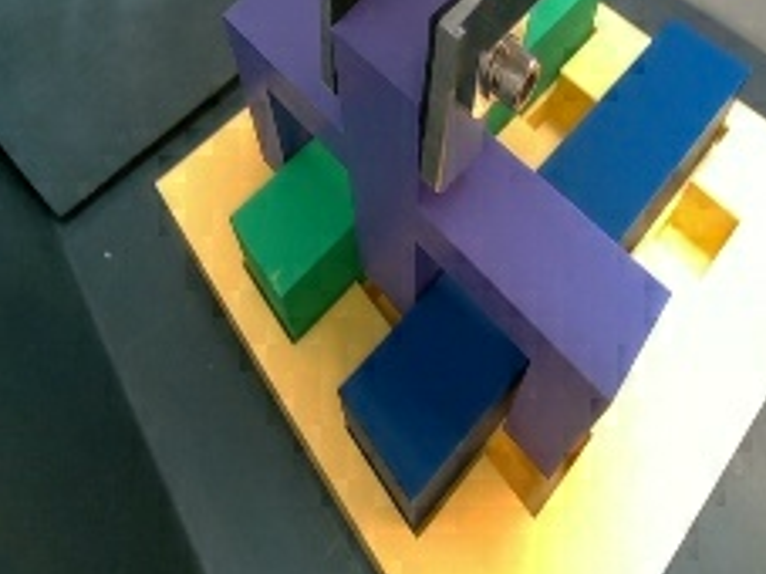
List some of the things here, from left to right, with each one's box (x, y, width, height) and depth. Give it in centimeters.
- green block: [229, 142, 132, 199], 20.3 cm
- blue block: [341, 277, 185, 253], 16.8 cm
- blue block: [540, 24, 209, 222], 20.6 cm

